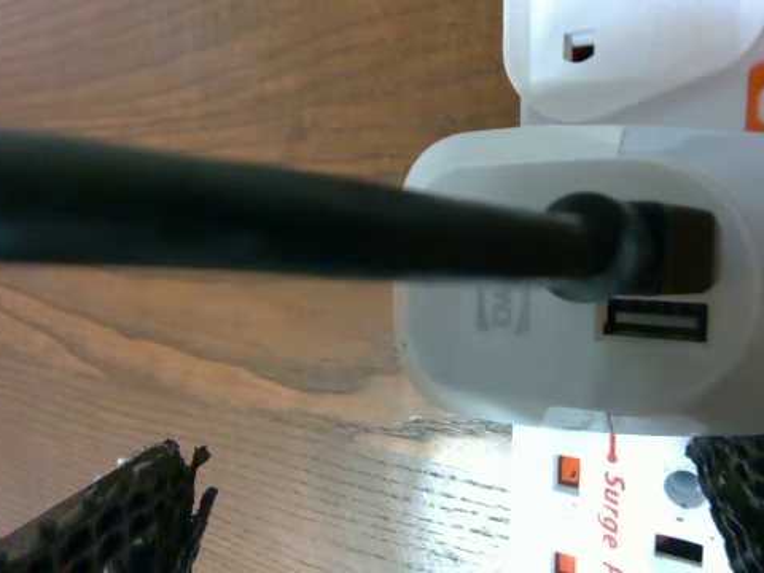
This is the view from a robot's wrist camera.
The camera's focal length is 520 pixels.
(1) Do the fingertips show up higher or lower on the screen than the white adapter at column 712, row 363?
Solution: Lower.
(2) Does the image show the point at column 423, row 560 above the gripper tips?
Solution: No.
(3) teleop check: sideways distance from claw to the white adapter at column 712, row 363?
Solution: Right: 3.8 cm.
